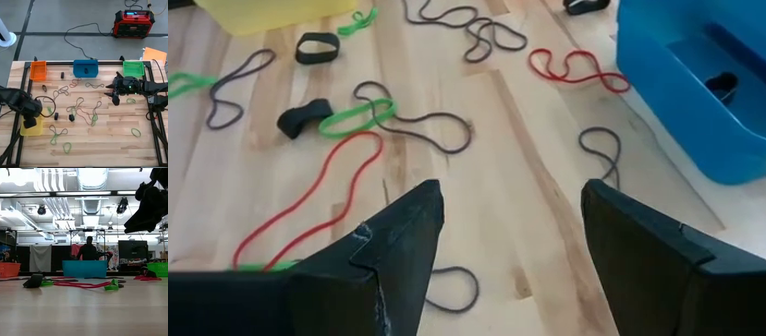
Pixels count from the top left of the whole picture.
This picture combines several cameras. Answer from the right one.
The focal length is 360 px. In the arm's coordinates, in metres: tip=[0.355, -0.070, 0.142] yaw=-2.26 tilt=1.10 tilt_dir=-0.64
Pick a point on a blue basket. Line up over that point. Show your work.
Blue basket: at (727, 85)
Spot straight below the gripper: (524, 326)
Error right in the picture ≈ 0.192 m
Error up in the picture ≈ 0.181 m
Picture right, in the arm's axes = (cos(yaw), sin(yaw)) = (cos(-2.26), sin(-2.26)) = (-0.636, -0.772)
Picture up, in the arm's axes = (-sin(yaw), cos(yaw)) = (0.772, -0.636)
Move = error right × picture right + error up × picture up = 0.192 × (-0.636, -0.772) + 0.181 × (0.772, -0.636) = (0.018, -0.263) m
New position = tip + move = (0.355, -0.070) + (0.018, -0.263) = (0.373, -0.333) m
Distance to move = √(0.018² + (-0.263)²) = 0.264 m
Lined up before moving (within 0.02 m)? 0.264 ≥ 0.02, so no
